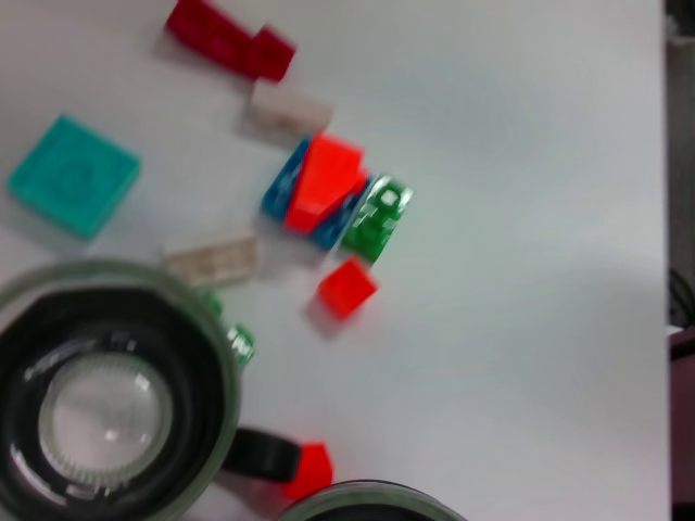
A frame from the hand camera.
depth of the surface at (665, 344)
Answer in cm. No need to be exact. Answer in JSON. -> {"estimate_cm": 28}
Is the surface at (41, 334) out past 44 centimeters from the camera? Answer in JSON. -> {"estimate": false}
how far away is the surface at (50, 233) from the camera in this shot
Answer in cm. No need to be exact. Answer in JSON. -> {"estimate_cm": 23}
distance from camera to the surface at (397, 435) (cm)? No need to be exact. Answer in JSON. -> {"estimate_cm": 24}
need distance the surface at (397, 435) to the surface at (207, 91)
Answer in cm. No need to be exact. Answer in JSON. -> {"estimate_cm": 15}
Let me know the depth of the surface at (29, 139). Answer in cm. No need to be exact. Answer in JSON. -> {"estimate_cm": 24}
